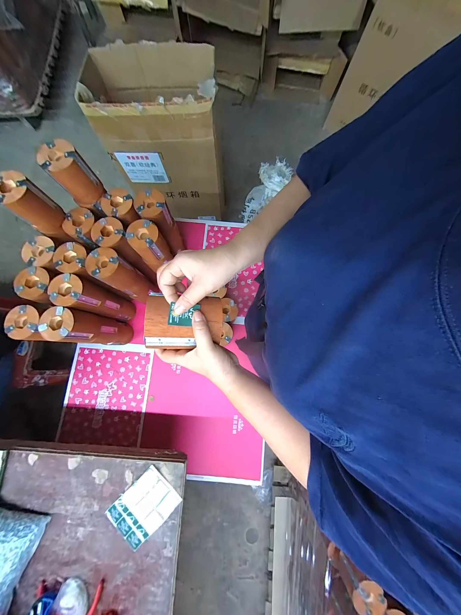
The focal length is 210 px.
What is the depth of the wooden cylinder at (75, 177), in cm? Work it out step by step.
Opposite edges: (43, 143), (100, 199)
Real span ≈ 18.4 cm
Span in pixels = √((100 - 43)² + (199 - 143)²) = 80 px
Distance = focal length × real span / span in pixels = 210 × 18.4 / 80 = 48.3 cm
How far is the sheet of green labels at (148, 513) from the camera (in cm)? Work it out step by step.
Opposite edges: (119, 532), (169, 482)
Real span ≈ 15.6 cm
Span in pixels = √((169 - 119)² + (532 - 482)²) = 71 px
Distance = focal length × real span / span in pixels = 210 × 15.6 / 71 = 46.1 cm
